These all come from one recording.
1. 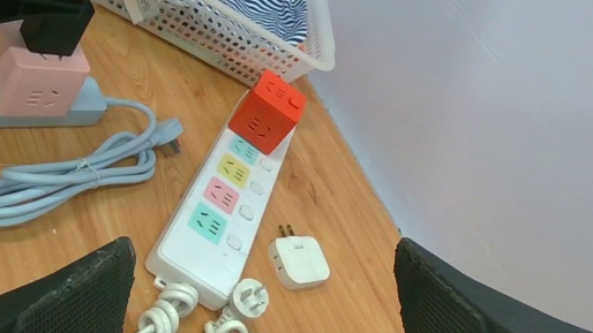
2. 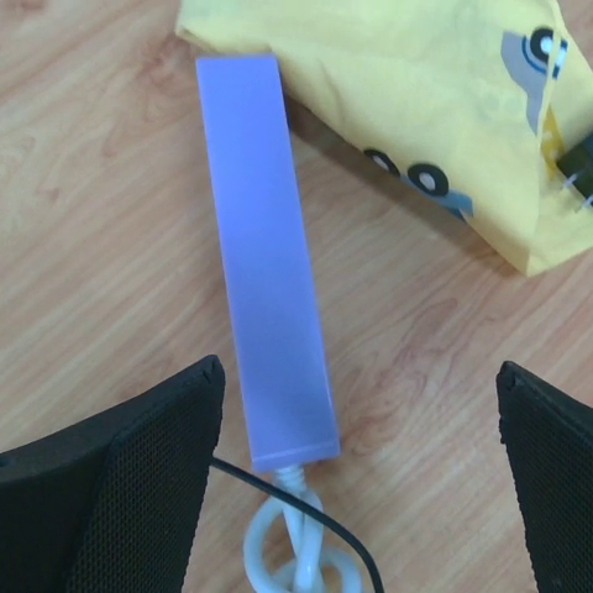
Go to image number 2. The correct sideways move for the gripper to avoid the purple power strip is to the right.
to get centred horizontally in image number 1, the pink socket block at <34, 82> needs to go right.
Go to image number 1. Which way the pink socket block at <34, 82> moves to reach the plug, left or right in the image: right.
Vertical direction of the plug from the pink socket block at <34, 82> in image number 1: down
